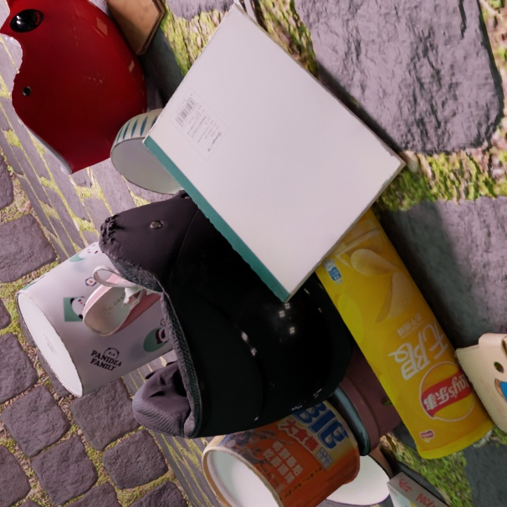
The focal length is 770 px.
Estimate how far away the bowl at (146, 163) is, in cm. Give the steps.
Opposite edges: (149, 110), (171, 194)
Physical size ≈ 10.3 cm
Size in pixels = √((171 - 149)² + (194 - 110)²) = 87 px
Distance = focal length · physical size / size in pixels = 770 · 10.3 / 87 = 91.2 cm
